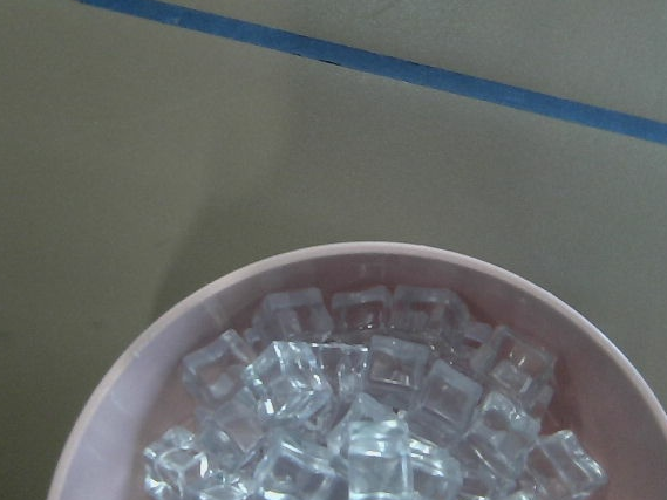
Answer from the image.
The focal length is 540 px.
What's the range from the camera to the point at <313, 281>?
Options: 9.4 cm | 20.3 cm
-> 20.3 cm
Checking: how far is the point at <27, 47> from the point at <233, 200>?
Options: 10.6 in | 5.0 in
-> 5.0 in
